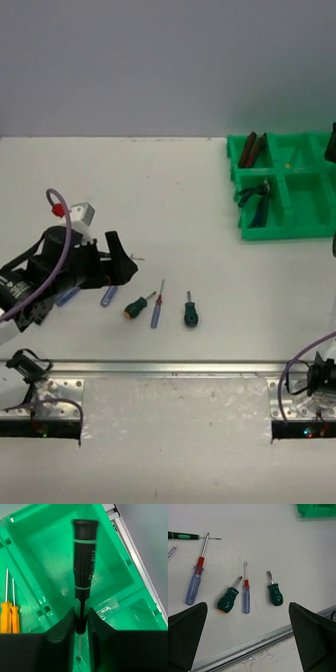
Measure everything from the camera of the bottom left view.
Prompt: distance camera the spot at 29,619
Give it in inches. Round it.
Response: In camera coordinates, the spot at 29,619 has a depth of 9 in.

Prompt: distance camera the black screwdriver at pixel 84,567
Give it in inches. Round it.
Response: In camera coordinates, the black screwdriver at pixel 84,567 has a depth of 3 in.

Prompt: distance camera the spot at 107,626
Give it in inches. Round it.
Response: In camera coordinates, the spot at 107,626 has a depth of 4 in.

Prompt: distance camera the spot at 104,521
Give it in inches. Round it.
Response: In camera coordinates, the spot at 104,521 has a depth of 6 in.

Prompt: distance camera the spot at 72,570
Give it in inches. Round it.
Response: In camera coordinates, the spot at 72,570 has a depth of 9 in.

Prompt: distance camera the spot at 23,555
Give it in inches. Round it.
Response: In camera coordinates, the spot at 23,555 has a depth of 6 in.

